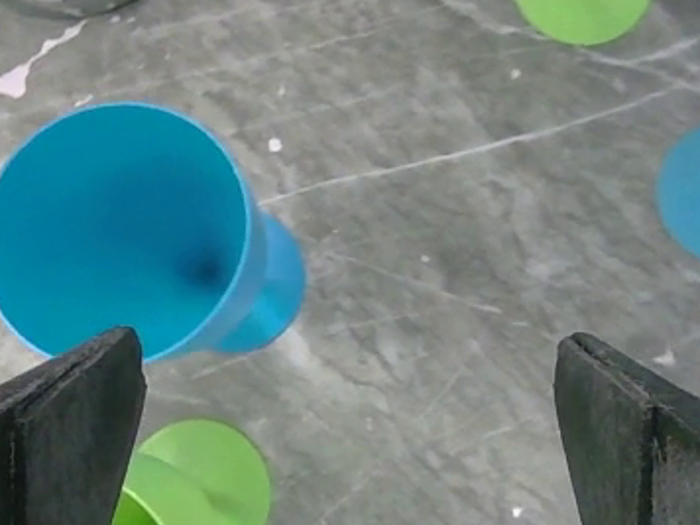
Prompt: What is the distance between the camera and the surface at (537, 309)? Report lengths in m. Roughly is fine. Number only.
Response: 0.39

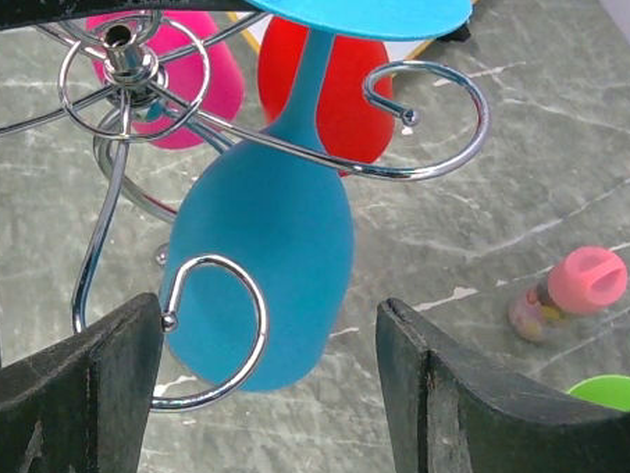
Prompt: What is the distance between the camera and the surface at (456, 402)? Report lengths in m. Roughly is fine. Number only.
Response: 0.09

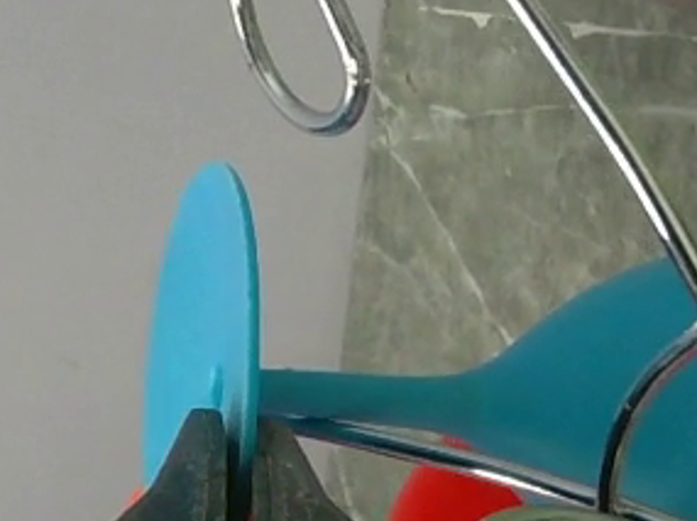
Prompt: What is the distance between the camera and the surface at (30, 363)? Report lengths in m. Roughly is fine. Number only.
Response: 0.56

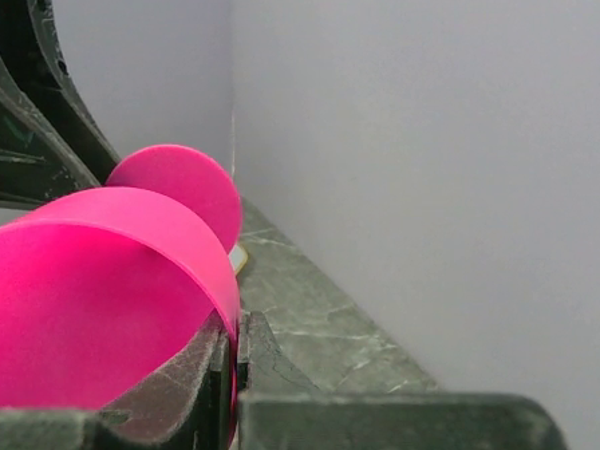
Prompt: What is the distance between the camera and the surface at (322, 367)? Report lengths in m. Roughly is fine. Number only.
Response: 0.10

